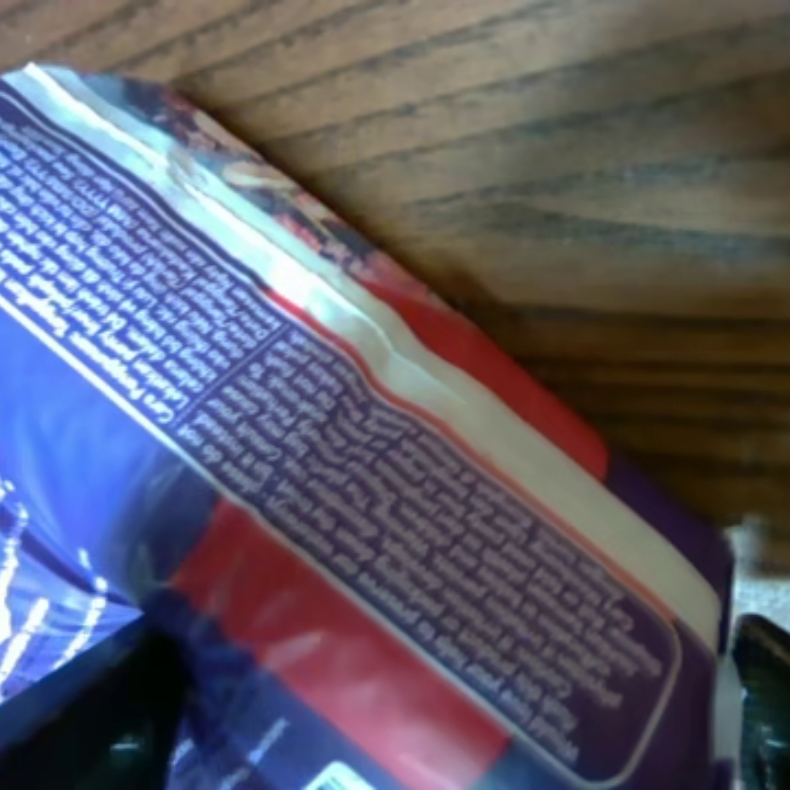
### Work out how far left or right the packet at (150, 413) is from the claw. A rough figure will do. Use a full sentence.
I need to move sideways to line up with the packet at (150, 413), and the move is 0.03 m to the left.

